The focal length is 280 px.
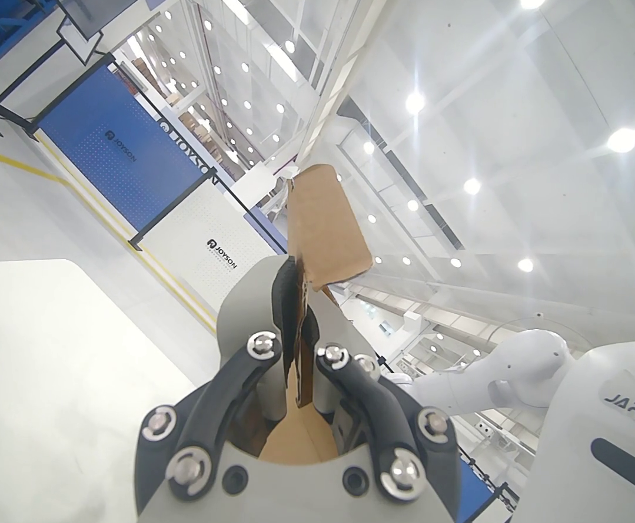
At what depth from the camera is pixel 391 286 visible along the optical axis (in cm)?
738.4

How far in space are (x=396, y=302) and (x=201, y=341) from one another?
18.289 feet

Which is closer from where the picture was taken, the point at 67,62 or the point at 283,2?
the point at 67,62

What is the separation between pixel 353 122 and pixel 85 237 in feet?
15.641

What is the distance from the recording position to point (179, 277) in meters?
2.898

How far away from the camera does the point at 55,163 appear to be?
2.755m

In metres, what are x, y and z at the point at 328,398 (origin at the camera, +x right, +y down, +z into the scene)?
(0.004, 0.043, 0.085)

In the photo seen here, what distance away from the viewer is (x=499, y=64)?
2.838m

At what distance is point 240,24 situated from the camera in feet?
15.226

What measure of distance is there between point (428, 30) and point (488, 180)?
6.308ft

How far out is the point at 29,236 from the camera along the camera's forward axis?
147.1 centimetres

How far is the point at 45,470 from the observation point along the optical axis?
0.229 meters

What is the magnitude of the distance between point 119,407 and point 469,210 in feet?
16.309

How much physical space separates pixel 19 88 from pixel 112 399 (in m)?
3.661

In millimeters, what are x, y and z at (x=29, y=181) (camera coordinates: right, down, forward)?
(-2195, -630, 1934)

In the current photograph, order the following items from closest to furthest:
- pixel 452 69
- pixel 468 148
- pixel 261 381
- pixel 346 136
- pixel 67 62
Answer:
pixel 261 381 < pixel 67 62 < pixel 452 69 < pixel 468 148 < pixel 346 136

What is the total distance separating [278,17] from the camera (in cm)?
432.0

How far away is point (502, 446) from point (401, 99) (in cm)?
565.1

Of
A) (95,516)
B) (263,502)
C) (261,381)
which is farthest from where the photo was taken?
(95,516)

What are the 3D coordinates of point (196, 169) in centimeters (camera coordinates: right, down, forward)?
(-124.2, -94.6, 285.6)

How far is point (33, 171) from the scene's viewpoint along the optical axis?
2.110 m

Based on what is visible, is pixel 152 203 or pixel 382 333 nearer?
pixel 152 203

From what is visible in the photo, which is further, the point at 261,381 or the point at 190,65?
the point at 190,65
